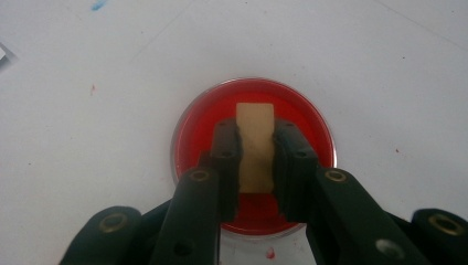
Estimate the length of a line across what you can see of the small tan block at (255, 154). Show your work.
Actual span ~ 3.5 cm
Endpoints: (255, 103), (255, 192)
Span in the image = 192 - 103 = 89 px
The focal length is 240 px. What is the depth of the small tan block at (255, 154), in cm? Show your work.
Depth = focal length * actual span / span in the image = 240 * 3.5 / 89 = 9.4 cm
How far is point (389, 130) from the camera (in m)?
0.13
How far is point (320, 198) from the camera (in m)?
0.07
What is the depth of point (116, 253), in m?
0.05
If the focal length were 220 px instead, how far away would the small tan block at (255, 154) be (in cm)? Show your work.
Depth = focal length * actual span / span in the image = 220 * 3.5 / 89 = 8.7 cm
